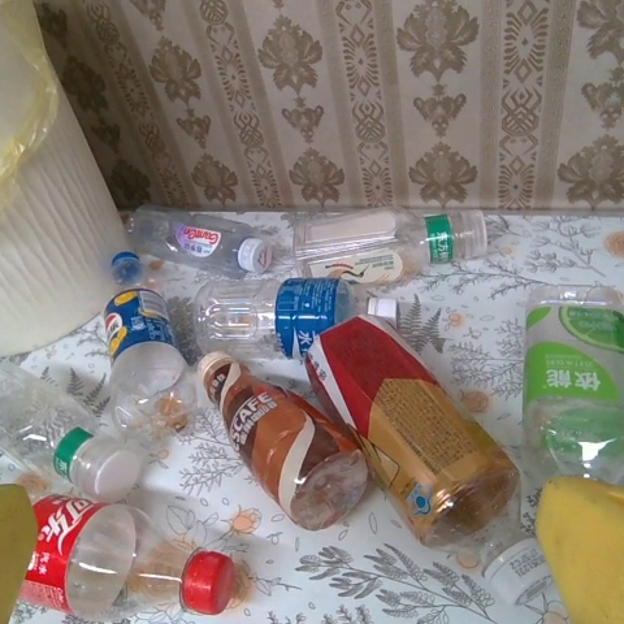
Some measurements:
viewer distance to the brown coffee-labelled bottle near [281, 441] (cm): 29
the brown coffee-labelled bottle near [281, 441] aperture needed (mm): 54
